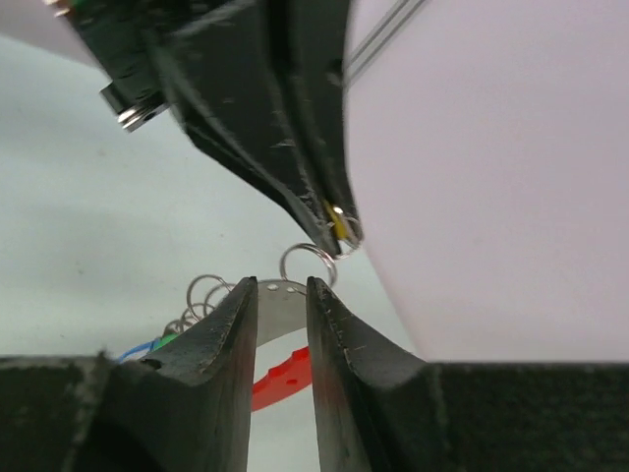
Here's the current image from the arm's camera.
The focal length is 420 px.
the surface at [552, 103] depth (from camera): 0.61 m.
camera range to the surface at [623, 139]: 0.56 m.
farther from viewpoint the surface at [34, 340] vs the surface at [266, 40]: The surface at [34, 340].
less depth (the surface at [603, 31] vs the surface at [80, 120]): The surface at [80, 120].
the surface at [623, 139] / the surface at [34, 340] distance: 0.69 m.
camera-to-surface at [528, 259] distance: 0.61 m.
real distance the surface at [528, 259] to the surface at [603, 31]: 0.31 m.
